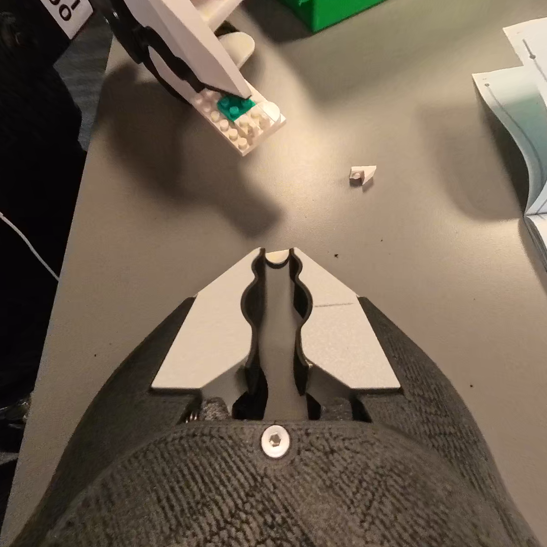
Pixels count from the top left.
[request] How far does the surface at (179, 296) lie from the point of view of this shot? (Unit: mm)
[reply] That's 155 millimetres.
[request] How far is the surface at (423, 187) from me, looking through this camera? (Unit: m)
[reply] I'd estimate 0.159 metres.
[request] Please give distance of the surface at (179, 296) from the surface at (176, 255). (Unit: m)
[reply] They're about 0.028 metres apart.
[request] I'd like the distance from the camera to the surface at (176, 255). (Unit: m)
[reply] I'd estimate 0.164 metres.
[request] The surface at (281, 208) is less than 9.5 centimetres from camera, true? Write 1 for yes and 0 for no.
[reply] 0
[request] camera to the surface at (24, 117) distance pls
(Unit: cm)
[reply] Roughly 20.6 centimetres from the viewpoint.
